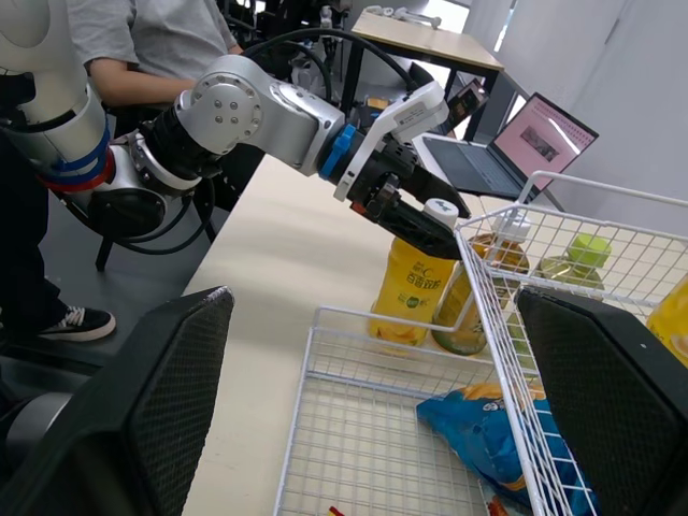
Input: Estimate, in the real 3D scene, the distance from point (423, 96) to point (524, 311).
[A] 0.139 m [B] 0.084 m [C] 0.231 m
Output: [C] 0.231 m
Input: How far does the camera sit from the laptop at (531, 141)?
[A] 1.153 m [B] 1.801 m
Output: [A] 1.153 m
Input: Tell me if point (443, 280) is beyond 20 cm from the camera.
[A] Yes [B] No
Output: [A] Yes
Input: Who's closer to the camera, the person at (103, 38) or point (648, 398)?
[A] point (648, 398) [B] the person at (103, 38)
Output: [A] point (648, 398)
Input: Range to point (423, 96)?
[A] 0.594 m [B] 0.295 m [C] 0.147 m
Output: [B] 0.295 m
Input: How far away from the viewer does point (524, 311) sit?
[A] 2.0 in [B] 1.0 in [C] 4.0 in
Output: [C] 4.0 in
